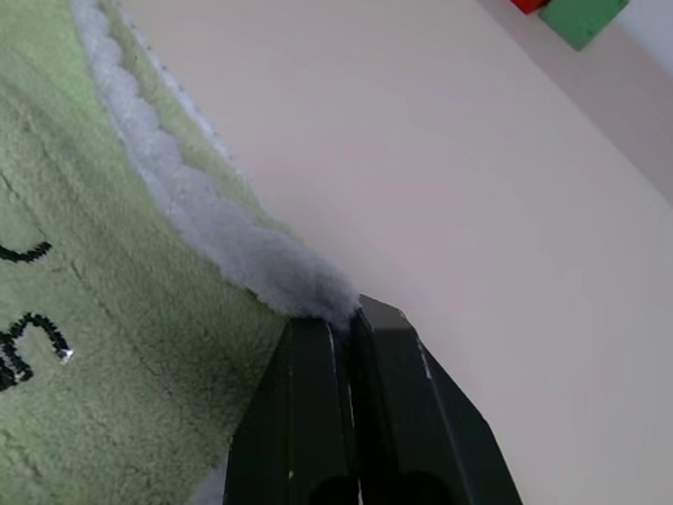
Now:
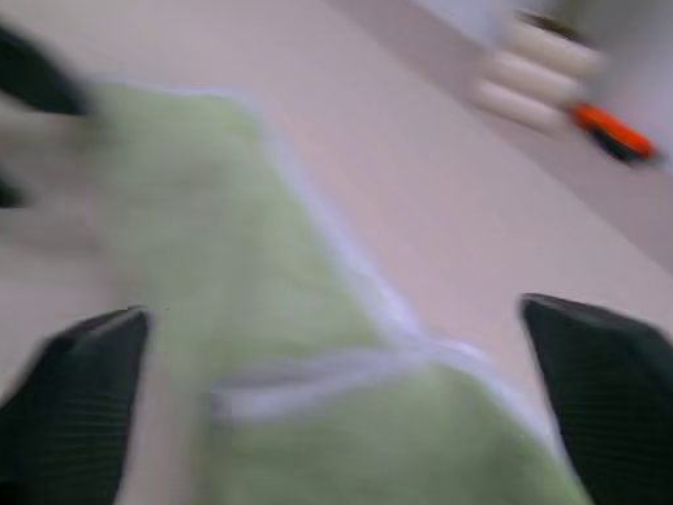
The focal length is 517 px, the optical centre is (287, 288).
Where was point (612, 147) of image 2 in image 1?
out of view
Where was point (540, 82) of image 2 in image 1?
out of view
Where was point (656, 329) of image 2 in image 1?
on the gripper
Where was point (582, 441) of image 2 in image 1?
on the gripper
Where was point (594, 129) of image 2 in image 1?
out of view
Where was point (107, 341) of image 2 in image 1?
on the gripper
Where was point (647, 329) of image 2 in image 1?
on the gripper
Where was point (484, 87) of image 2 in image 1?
out of view
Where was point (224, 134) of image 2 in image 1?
out of view
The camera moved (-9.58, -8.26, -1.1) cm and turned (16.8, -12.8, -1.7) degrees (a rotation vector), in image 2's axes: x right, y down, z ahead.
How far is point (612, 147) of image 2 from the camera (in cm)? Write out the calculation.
In image 1: out of view, so can't triangulate
Depth: about 47.5 cm
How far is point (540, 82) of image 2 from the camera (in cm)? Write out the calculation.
In image 1: out of view, so can't triangulate
Depth: about 46.5 cm
